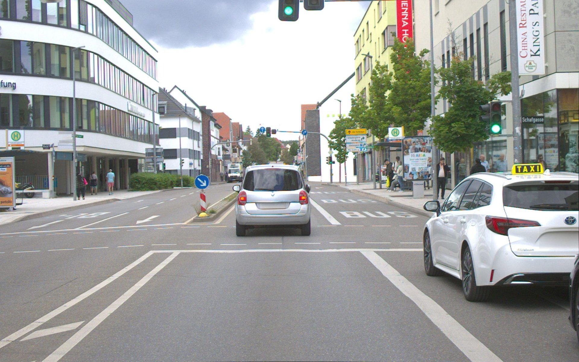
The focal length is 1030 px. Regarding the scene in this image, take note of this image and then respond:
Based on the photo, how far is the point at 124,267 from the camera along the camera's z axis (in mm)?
15832

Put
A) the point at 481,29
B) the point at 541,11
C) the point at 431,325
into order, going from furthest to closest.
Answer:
the point at 481,29 → the point at 541,11 → the point at 431,325

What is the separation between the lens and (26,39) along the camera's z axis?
70526 millimetres

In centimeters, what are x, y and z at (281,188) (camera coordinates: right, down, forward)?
(-13, 24, 2184)

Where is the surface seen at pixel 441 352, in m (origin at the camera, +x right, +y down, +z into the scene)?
(1.27, 1.44, 8.57)

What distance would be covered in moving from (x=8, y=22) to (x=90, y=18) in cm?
855

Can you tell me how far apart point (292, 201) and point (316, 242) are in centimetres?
137

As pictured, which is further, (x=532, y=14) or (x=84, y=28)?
(x=84, y=28)

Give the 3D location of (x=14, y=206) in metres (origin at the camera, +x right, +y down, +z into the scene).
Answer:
(-10.88, 1.17, 41.11)

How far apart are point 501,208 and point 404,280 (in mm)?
3140

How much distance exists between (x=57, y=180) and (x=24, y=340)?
62.4 meters

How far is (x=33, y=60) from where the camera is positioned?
74901 millimetres

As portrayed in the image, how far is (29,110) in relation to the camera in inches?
2776

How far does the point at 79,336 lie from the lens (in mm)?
9210

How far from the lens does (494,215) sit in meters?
11.1

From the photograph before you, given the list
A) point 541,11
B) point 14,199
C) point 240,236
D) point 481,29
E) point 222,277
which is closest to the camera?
point 222,277

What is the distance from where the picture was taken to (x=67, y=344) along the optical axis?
29.2ft

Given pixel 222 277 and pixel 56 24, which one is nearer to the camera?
pixel 222 277

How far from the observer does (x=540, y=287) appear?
10.6 meters

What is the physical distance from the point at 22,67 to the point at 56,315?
6785 centimetres

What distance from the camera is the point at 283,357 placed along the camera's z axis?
8.25m

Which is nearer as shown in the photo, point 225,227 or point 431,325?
point 431,325

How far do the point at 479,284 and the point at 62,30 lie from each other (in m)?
65.5
